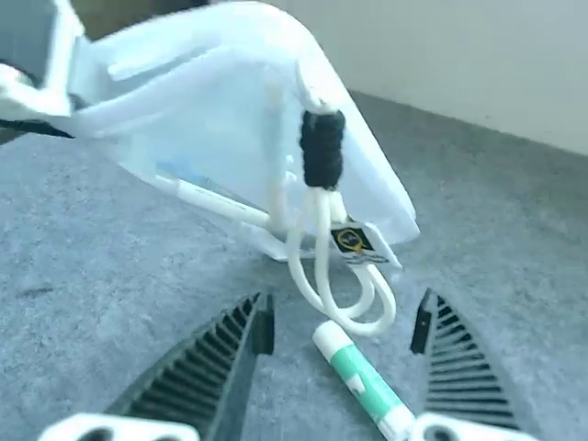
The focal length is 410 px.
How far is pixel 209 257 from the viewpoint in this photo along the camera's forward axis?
35.3 cm

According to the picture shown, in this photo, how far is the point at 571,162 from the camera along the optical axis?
407 mm

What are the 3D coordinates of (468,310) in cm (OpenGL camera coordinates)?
(11.5, -6.3, -29.2)

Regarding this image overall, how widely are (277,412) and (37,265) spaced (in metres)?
0.259

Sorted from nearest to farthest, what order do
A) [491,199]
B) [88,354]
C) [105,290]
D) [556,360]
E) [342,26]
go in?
[556,360] < [88,354] < [105,290] < [491,199] < [342,26]

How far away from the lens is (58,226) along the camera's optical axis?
1.323 ft

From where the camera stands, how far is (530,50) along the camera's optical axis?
39.5 cm

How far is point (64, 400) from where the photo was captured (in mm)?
270

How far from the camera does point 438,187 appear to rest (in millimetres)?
397

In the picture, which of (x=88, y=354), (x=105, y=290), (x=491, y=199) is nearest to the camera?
(x=88, y=354)

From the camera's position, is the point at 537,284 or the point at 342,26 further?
the point at 342,26

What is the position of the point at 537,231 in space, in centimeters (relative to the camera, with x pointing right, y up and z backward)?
(19.2, -0.9, -34.3)

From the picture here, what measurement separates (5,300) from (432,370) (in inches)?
14.54

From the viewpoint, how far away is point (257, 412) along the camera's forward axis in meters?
0.253

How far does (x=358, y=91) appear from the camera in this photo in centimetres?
56.3

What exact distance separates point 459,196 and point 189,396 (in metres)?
0.349

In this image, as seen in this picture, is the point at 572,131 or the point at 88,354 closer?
the point at 88,354

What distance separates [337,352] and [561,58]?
1.114 feet

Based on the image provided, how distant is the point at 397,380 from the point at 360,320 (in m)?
0.049

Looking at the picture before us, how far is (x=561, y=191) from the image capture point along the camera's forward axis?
377 millimetres

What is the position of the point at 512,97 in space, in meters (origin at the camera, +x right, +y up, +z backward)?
(0.215, 0.127, -0.431)

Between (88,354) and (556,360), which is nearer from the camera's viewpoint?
(556,360)

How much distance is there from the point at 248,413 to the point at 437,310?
18.0 cm
